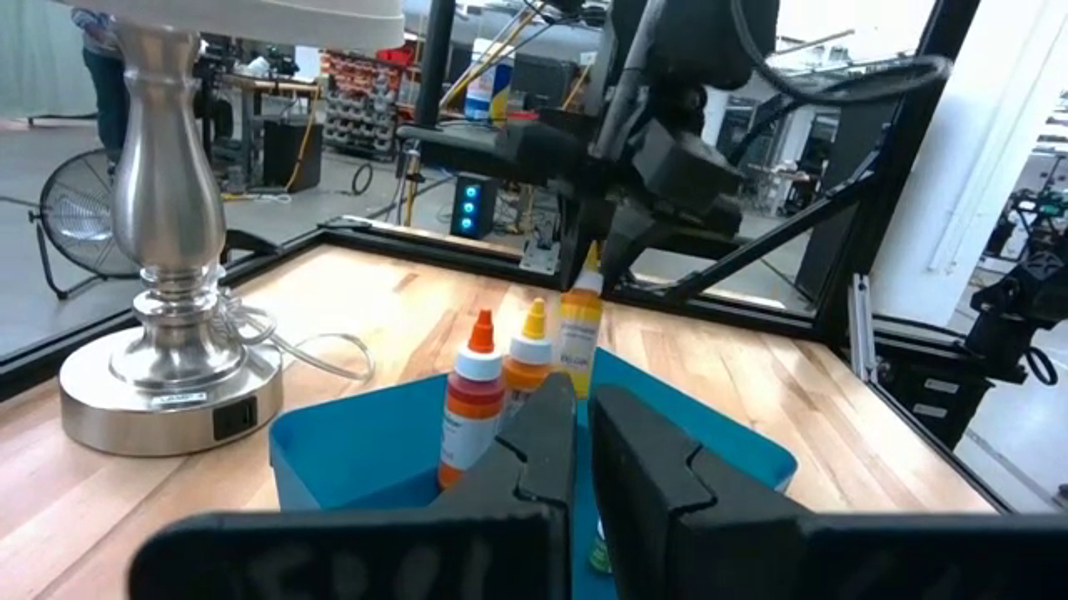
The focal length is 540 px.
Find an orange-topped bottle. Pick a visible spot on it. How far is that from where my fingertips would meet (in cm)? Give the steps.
Where the fingertips would meet: pixel (588, 400), depth: about 11.0 cm
Orange-topped bottle: pixel (476, 385), depth: about 32.3 cm
Forward = object depth - fingertip depth = 32.3 - 11.0 = 21.3 cm
Right of the fingertips: about -4.7 cm
Down from the fingertips: about 2.9 cm
Distance = sqrt(forward^2 + right^2 + down^2) = sqrt(21.3^2 + (-4.7)^2 + 2.9^2) = 22.0 cm
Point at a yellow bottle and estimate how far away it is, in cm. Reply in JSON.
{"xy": [588, 314], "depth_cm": 39.6}
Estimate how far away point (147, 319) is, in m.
0.37
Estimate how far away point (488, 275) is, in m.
0.90
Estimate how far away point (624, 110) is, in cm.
35.4
